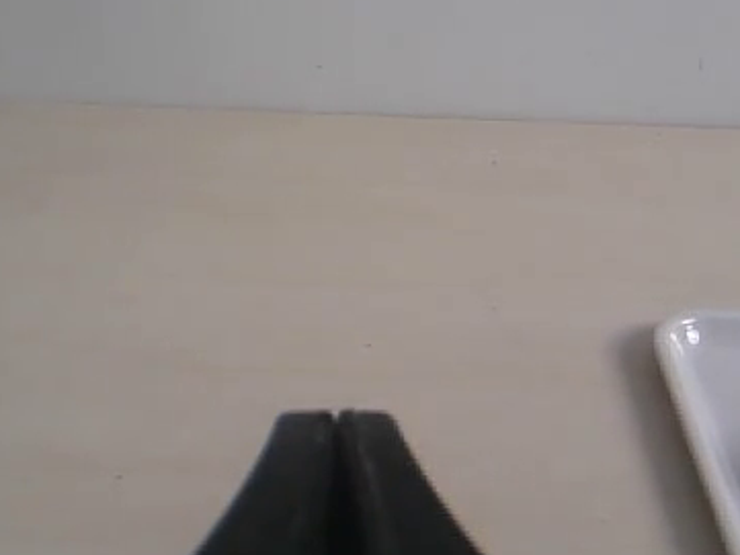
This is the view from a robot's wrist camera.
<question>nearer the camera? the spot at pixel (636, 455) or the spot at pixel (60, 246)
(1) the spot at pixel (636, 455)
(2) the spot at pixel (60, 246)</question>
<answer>(1)</answer>
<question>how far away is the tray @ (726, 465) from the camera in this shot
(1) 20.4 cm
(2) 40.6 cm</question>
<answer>(2)</answer>
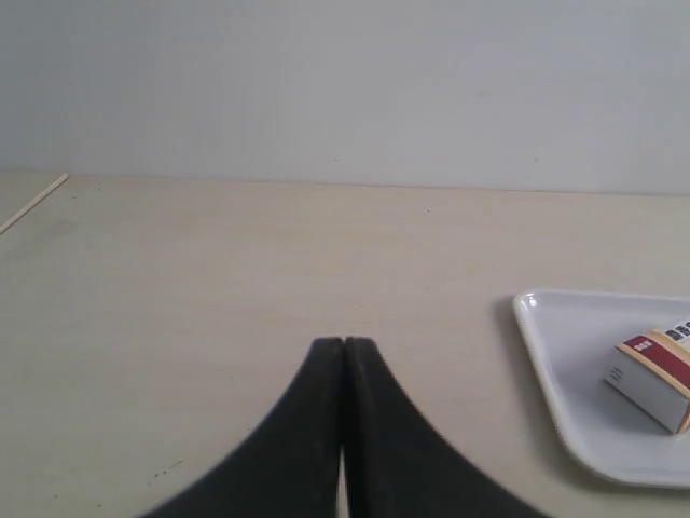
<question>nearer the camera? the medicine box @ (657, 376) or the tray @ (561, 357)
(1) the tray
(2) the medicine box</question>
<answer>(2)</answer>
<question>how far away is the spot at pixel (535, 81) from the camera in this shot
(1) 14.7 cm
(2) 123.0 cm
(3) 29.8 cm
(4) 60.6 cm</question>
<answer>(4)</answer>
